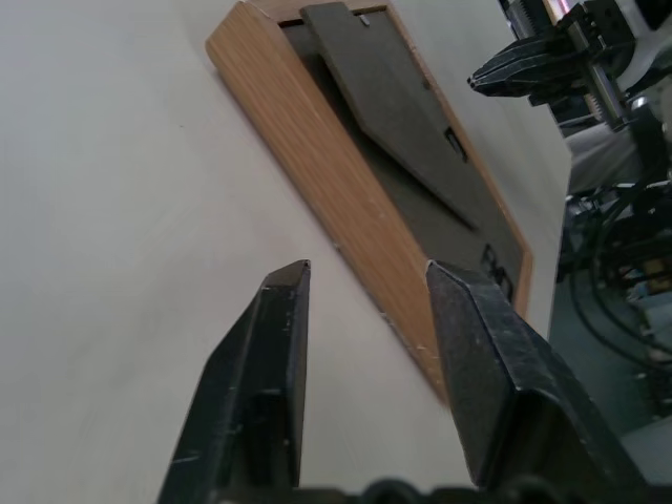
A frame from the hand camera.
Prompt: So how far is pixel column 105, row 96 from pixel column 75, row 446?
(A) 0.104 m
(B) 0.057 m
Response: A

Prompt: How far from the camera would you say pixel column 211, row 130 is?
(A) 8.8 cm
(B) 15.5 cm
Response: B

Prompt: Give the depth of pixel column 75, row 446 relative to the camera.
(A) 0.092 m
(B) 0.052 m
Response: A

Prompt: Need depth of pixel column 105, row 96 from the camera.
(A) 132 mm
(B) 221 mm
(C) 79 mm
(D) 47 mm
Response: A

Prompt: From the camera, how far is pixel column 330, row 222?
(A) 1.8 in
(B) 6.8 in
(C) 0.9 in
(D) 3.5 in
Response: B

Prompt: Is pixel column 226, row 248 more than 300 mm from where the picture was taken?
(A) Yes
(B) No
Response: B

